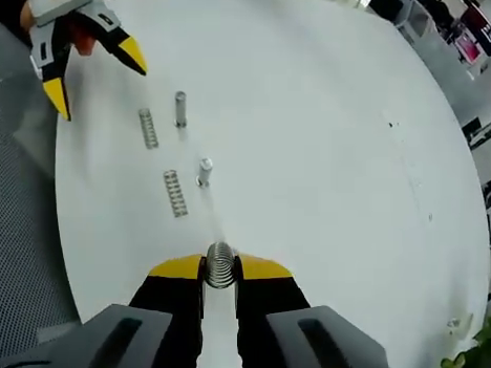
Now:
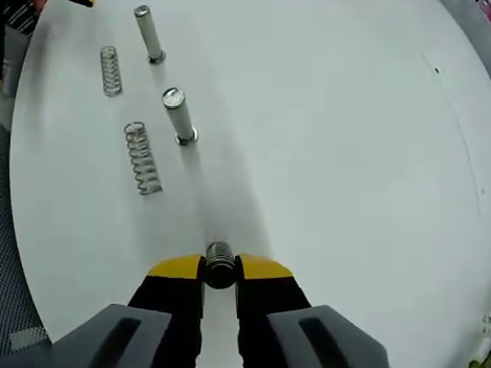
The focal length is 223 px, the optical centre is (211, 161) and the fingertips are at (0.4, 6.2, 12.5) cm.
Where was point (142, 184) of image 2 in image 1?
[177, 209]
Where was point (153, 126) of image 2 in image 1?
[182, 172]
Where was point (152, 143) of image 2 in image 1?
[181, 183]
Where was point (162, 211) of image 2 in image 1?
[186, 230]
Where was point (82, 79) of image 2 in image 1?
[123, 128]
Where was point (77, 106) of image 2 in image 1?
[121, 151]
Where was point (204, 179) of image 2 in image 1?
[214, 209]
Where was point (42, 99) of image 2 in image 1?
[86, 139]
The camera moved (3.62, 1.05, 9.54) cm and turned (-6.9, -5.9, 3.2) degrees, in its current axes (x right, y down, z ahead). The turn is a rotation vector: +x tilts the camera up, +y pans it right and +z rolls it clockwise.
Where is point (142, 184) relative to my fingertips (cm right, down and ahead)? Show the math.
In image 1: (177, 209)
Lens distortion: small
With the camera's turn undone = (177, 209) rotated by (6.9, 5.9, -3.2) degrees = (203, 182)
Disparity in x = 203 - 142 = 61 px
Pixels from centre = 203 - 211 = -8 px
Depth = (focal length · move right - pixels from centre · move ahead) / disparity = (223 · 3.62 - (-8) · 9.54) / 61 = (807.26 - (-76.32)) / 61 = 883.58 / 61 = 14.5 cm
Right of the camera ≈ -4.6 cm
Down from the camera ≈ 1.6 cm
Offset = (right, down, depth) - fingertips = (-4.6, 1.6, 14.5) - (0.4, 6.2, 12.5) = (-5.0, -4.6, 2.0) cm
Between the fingers? no
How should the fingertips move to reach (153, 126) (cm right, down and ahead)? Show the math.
In image 1: (182, 172)
Lens distortion: small
With the camera's turn undone = (182, 172) rotated by (6.9, 5.9, -3.2) degrees = (205, 146)
Disparity in x = 205 - 153 = 52 px
Pixels from centre = 205 - 211 = -6 px
Depth = (focal length · move right - pixels from centre · move ahead) / disparity = (223 · 3.62 - (-6) · 9.54) / 52 = (807.26 - (-57.24)) / 52 = 864.5 / 52 = 16.6 cm
Right of the camera = (x - centre x) · depth / focal length = (153 - 211) · 16.6 / 223 = -4.3 cm
Down from the camera = (y - centre y) · depth / focal length = (126 - 161) · 16.6 / 223 = -2.6 cm
Offset = (right, down, depth) - fingertips = (-4.3, -2.6, 16.6) - (0.4, 6.2, 12.5) = (-4.7, -8.8, 4.1) cm
Between the fingers? no
